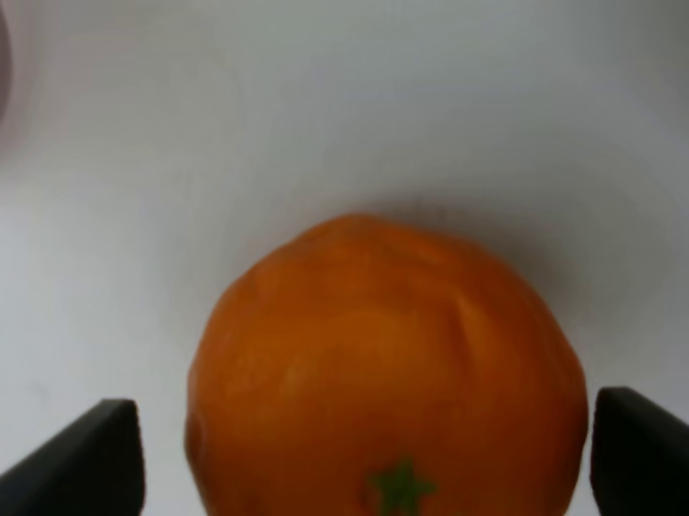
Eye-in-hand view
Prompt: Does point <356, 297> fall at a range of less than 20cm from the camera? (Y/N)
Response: Y

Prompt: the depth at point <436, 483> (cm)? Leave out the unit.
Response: 10

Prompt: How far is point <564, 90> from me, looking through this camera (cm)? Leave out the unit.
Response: 14

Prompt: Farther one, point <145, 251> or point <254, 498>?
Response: point <145, 251>

